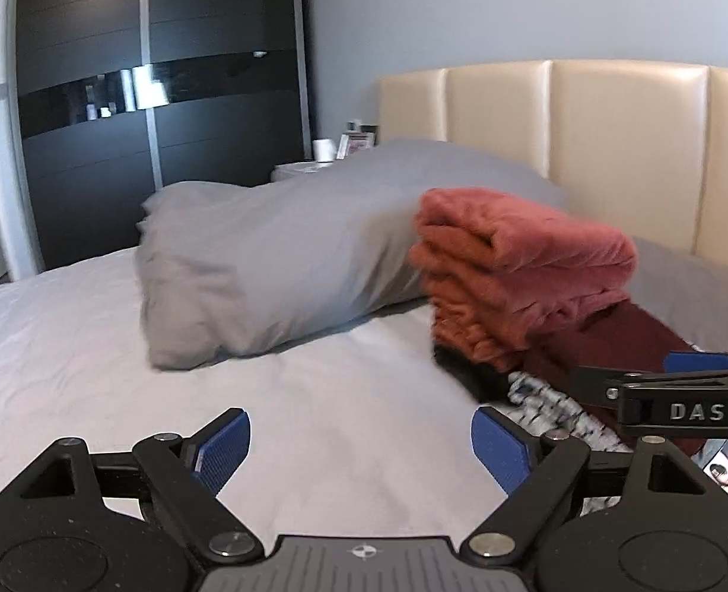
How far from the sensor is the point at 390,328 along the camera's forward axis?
75.9 cm

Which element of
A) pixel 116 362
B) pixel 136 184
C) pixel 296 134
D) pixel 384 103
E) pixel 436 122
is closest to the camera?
pixel 116 362

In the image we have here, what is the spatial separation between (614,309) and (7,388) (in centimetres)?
97.7

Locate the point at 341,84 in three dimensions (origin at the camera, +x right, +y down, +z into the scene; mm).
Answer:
(-116, -1094, 2109)

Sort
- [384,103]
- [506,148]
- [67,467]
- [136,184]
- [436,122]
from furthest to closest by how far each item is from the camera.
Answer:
[136,184] → [384,103] → [436,122] → [506,148] → [67,467]

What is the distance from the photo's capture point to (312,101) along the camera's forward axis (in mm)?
2372

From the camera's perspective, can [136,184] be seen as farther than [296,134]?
No

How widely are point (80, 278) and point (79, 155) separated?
1.164m

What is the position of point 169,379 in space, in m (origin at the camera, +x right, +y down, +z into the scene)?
(-0.301, 0.128, 0.631)

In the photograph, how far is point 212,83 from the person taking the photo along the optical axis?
2.063 meters

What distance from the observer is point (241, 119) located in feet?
7.253

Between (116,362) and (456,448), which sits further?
(116,362)

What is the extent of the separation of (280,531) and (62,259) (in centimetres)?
222.8

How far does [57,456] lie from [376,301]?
2.316 ft

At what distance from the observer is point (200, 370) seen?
2.146ft

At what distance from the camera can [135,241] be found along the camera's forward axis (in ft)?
6.953

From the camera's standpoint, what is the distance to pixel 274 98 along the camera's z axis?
225.2 cm

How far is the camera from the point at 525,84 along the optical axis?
41.41 inches

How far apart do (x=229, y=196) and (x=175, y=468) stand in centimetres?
121.3

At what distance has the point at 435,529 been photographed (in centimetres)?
37.3

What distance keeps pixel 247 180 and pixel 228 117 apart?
1.232 feet

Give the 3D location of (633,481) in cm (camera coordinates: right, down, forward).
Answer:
(5.3, 3.6, 6.9)
